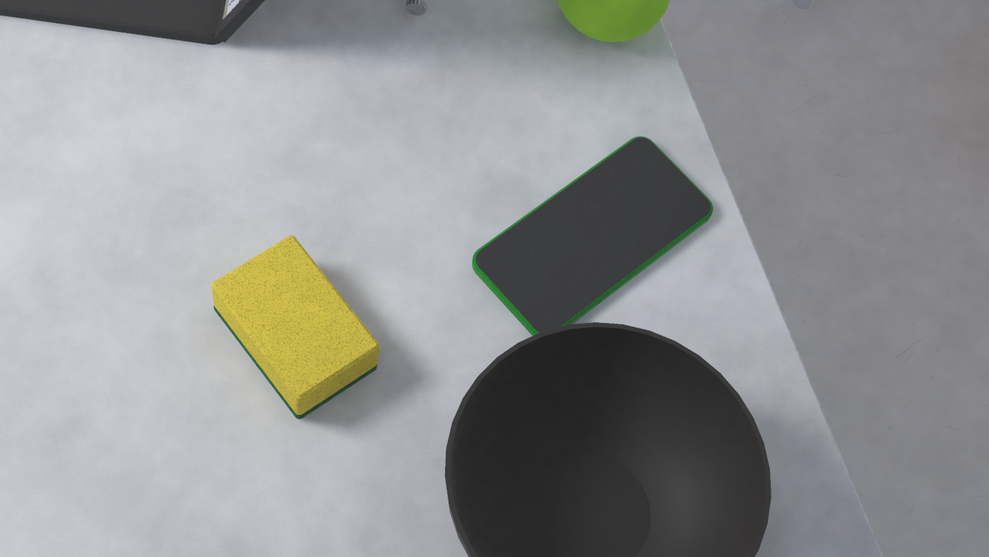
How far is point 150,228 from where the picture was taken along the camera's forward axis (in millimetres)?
1096

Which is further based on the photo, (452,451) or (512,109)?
(512,109)

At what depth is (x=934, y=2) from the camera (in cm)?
227.8

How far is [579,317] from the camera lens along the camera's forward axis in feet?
3.604

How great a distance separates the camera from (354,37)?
1.177 m

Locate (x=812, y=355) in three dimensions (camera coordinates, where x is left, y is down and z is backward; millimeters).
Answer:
(-377, 92, -2028)

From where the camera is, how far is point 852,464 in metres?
1.973

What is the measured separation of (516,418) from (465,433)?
1.93 inches

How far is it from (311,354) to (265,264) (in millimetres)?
67

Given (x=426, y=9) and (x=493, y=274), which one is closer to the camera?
(x=493, y=274)

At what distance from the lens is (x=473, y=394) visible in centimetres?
99.3

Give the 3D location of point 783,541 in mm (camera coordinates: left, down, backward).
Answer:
(-177, 161, -1051)

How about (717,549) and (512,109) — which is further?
(512,109)

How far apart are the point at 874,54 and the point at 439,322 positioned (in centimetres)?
129.8

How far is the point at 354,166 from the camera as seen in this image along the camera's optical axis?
1.133m

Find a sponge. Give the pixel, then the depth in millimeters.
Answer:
(295, 326), 1038 millimeters

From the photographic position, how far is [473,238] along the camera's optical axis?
3.671ft

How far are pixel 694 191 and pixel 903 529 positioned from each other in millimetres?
932
